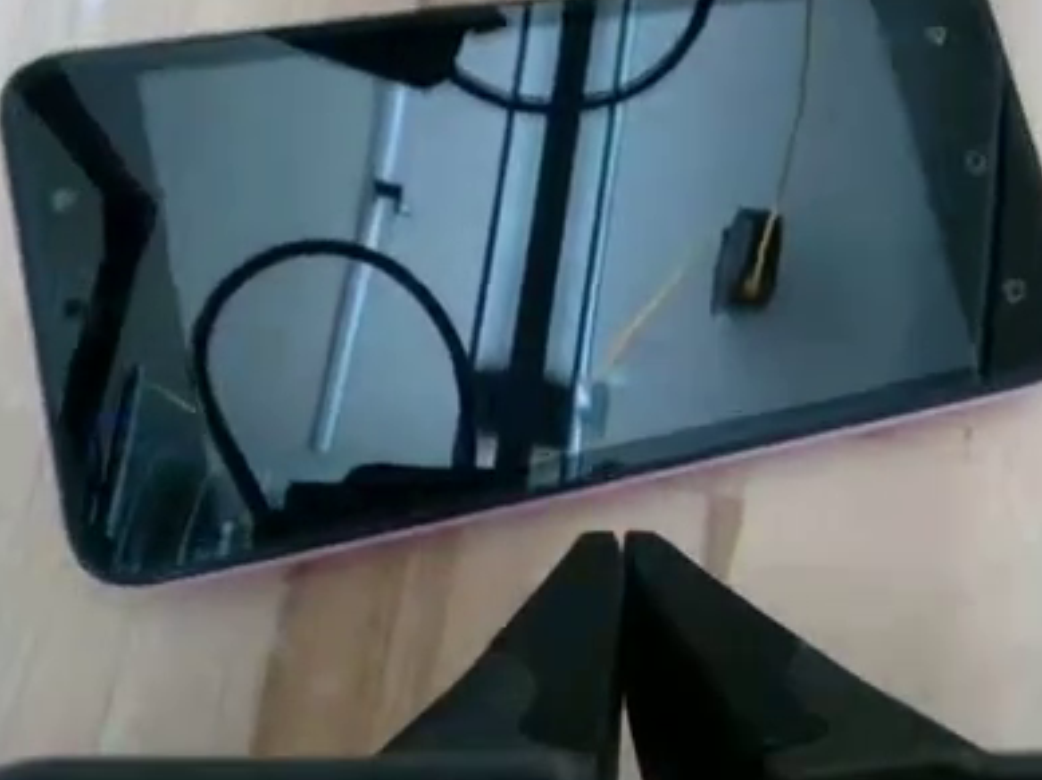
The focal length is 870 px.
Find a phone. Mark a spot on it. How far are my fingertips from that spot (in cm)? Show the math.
Where the fingertips would meet: pixel (632, 576), depth ≈ 10.9 cm
Phone: pixel (480, 258), depth ≈ 12.3 cm
Ahead = object depth − fingertip depth = 12.3 − 10.9 = 1.4 cm
Right of the fingertips ≈ -2.0 cm
Down from the fingertips ≈ -4.2 cm
Straight-line distance = √(ahead² + right² + down²) = √(1.4² + (-2.0)² + (-4.2)²) = 4.9 cm
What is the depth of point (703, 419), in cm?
12.5
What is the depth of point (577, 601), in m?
0.08
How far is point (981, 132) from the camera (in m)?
0.14
